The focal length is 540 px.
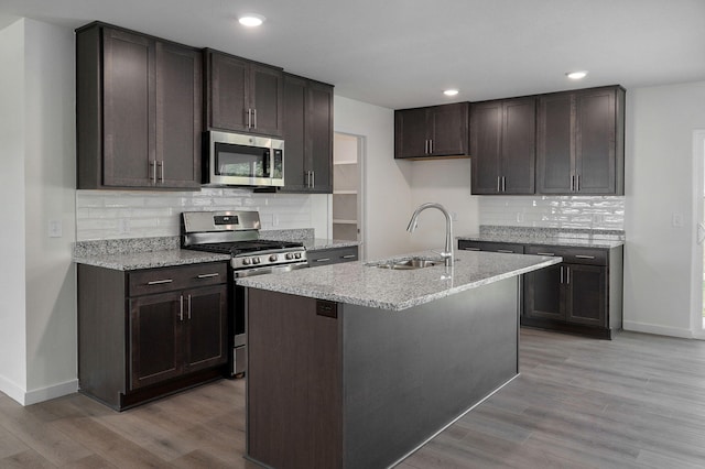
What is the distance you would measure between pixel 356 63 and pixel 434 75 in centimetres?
80

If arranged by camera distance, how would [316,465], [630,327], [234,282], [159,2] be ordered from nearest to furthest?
[316,465], [159,2], [234,282], [630,327]

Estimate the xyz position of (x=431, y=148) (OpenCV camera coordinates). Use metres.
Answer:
(0.90, -0.98, 6.16)

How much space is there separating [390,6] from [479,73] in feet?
5.90

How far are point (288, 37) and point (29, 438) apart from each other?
113 inches

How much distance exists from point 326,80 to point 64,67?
2.21 metres

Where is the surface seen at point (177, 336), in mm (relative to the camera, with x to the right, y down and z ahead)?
(-1126, 657, 3492)

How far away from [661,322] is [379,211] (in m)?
3.07

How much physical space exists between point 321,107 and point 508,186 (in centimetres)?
217

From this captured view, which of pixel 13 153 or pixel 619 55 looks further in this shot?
pixel 619 55

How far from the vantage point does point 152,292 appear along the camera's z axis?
11.0ft

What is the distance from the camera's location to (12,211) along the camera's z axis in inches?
136

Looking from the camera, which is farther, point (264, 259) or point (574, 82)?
point (574, 82)

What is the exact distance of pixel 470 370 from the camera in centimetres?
327

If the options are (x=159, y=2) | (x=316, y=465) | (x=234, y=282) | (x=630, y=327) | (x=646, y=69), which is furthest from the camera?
(x=630, y=327)

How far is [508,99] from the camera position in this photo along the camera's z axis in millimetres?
5672

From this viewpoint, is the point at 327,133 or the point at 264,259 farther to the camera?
the point at 327,133

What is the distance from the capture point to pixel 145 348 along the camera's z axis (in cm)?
332

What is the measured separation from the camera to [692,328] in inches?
197

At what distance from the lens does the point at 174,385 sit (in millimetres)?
3555

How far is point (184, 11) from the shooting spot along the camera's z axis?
3.20 metres

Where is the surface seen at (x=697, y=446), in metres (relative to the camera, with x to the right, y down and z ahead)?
(1.77, 1.09, 2.78)

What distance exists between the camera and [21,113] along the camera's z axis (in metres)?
3.35
